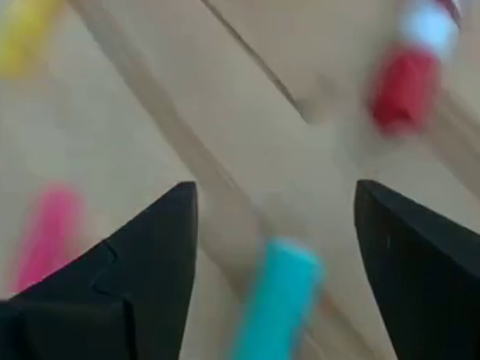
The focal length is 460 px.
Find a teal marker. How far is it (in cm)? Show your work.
Pixel: (280, 306)
Endpoints: (247, 308), (302, 326)
Span in the image = √((302 - 247)² + (326 - 308)²) = 58 px
Physical span ≈ 1.8 cm
Depth = focal length × physical span / span in the image = 460 × 1.8 / 58 = 14.3 cm
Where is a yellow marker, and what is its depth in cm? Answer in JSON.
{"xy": [14, 46], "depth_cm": 19.1}
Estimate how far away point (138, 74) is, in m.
0.186
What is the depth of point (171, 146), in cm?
17.7
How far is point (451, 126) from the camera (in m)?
0.158
